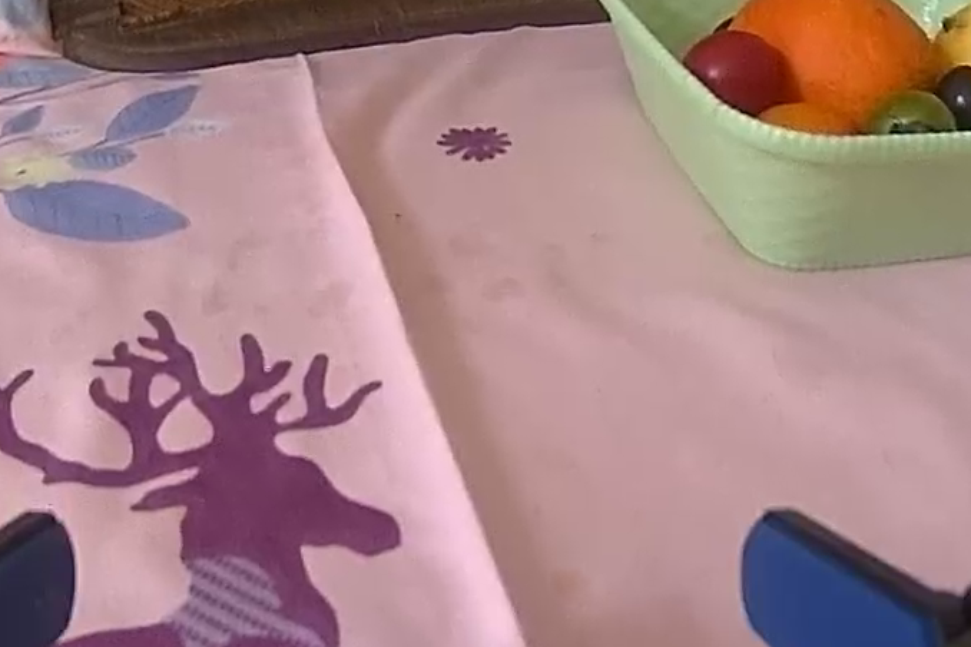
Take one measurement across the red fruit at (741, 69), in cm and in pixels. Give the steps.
Physical span: about 3.0 cm
Opposite edges: (706, 36), (779, 104)
Apparent span = sqrt((779 - 706)^2 + (104 - 36)^2) = 100 px
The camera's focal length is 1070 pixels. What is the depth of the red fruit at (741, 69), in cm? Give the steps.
Distance = focal length * physical span / apparent span = 1070 * 3.0 / 100 = 32.1 cm
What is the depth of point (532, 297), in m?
0.300
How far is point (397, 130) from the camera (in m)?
0.382
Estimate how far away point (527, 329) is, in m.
0.287
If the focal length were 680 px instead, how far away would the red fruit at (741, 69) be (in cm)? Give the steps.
Distance = focal length * physical span / apparent span = 680 * 3.0 / 100 = 20.4 cm
